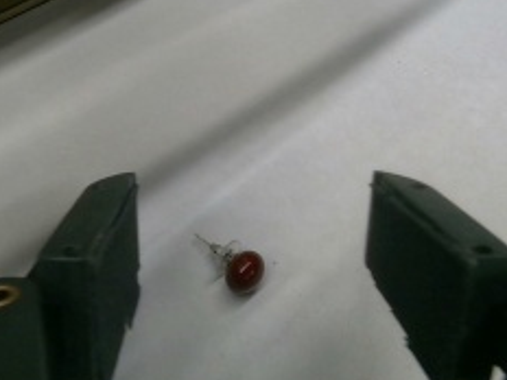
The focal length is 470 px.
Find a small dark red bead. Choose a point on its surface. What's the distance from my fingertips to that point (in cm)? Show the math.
Where the fingertips would meet: at (248, 208), depth ≈ 11.2 cm
Small dark red bead: at (245, 265), depth ≈ 11.8 cm
Ahead = object depth − fingertip depth = 11.8 − 11.2 = 0.6 cm
Right of the fingertips ≈ 0.0 cm
Down from the fingertips ≈ 1.5 cm
Distance = √(ahead² + right² + down²) = √(0.6² + 0.0² + 1.5²) = 1.6 cm
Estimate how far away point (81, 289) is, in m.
0.067
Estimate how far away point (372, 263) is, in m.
0.097
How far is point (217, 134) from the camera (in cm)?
14.3
